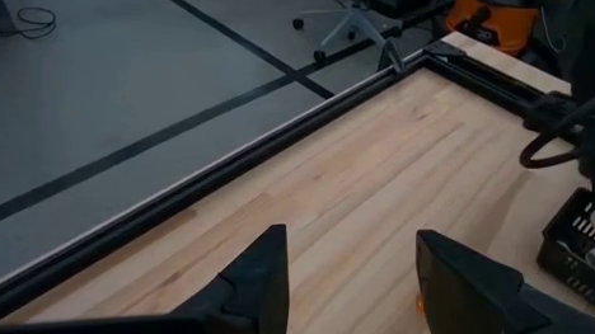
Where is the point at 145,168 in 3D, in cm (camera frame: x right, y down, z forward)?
(-60.6, 0.7, 171.5)

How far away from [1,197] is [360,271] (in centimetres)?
158.5

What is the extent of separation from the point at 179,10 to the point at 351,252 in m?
2.681

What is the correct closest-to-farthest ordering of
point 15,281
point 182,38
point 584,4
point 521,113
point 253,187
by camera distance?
point 15,281
point 253,187
point 521,113
point 182,38
point 584,4

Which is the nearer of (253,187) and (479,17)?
(253,187)

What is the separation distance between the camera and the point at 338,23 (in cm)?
281.2

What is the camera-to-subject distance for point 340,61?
2.449 metres

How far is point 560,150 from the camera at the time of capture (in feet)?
1.957

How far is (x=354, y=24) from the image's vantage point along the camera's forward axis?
2.688 meters

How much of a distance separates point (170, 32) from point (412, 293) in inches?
97.95

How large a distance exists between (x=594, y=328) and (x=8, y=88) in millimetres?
2431

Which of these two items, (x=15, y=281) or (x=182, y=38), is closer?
(x=15, y=281)

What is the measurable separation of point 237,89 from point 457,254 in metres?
2.153

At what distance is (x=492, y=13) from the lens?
2285 mm

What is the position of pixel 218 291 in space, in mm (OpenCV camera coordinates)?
(-13, 20, 68)

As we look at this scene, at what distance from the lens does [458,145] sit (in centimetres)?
58.9

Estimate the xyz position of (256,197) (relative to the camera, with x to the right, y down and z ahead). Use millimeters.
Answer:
(-48, 36, 493)

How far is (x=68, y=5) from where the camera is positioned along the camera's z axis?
8.751 feet

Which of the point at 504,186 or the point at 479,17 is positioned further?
the point at 479,17

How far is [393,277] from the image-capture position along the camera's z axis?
0.422 meters

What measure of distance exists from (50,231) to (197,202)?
1.227 meters

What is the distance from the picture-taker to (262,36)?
2.611m

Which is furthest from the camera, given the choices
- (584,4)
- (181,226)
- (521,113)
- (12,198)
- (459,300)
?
(584,4)
